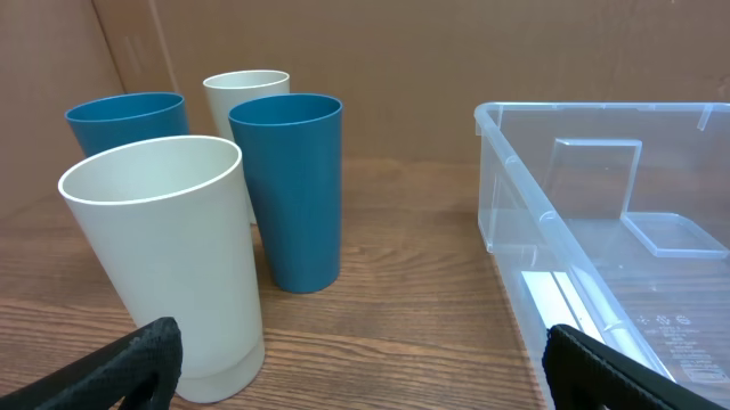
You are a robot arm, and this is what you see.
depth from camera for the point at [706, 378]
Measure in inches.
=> 10.1 in
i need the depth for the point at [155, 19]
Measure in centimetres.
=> 56.5 cm
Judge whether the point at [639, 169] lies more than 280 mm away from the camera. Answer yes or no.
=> yes
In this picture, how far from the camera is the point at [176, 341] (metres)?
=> 0.093 m
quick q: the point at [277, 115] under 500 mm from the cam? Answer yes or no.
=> yes
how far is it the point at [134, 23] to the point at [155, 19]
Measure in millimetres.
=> 39 mm
